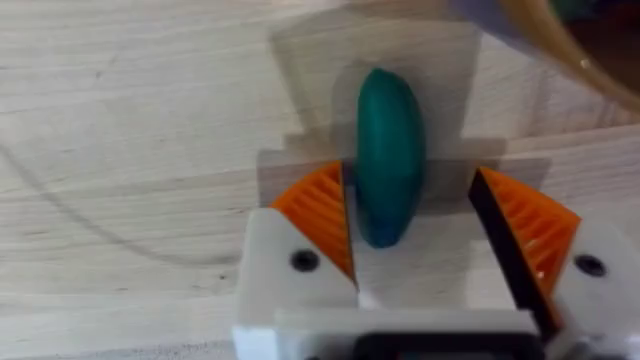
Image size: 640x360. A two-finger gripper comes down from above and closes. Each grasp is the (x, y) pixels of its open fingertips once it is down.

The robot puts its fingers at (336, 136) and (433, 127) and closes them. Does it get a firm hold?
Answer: No

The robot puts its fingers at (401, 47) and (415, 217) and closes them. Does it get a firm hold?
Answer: No

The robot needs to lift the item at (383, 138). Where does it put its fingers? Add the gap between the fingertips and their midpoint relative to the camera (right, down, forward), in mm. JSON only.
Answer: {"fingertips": [[331, 161], [439, 150]], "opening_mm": 55, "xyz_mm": [35, -14, 185]}

